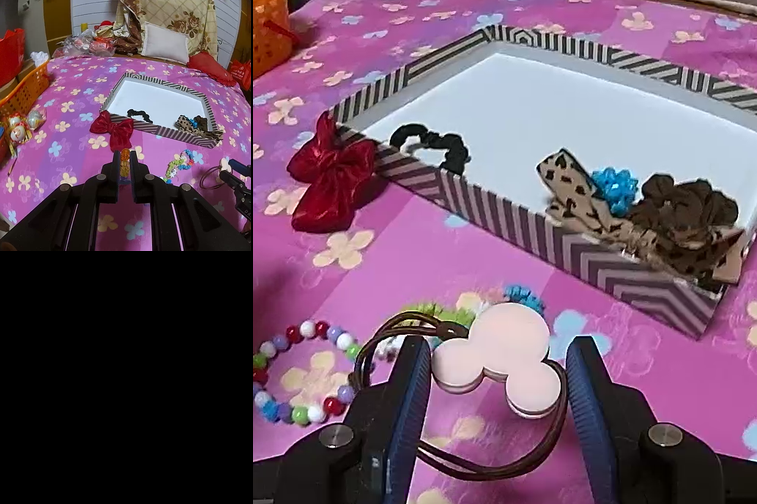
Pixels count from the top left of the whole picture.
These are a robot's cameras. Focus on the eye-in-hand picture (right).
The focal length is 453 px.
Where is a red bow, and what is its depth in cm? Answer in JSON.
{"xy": [329, 174], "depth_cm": 32.0}
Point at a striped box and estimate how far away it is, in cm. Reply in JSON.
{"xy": [641, 294], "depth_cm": 21.7}
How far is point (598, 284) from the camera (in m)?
0.238
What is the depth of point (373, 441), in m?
0.076
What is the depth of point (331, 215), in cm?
30.0
